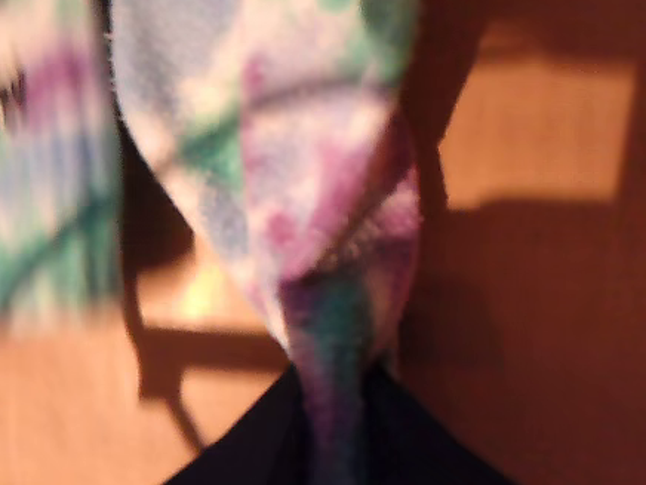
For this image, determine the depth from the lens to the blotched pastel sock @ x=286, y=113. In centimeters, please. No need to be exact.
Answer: Depth: 11 cm.
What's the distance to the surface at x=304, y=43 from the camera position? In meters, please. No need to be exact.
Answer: 0.11 m or so.
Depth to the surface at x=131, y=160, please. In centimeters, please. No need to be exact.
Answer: 14 cm or so.
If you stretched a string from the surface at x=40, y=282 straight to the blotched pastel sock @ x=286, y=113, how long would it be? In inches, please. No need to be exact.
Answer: Somewhere around 2 in.
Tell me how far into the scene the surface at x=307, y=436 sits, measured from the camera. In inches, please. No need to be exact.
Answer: The surface at x=307, y=436 sits about 4 in away.
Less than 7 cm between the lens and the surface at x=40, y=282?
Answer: No
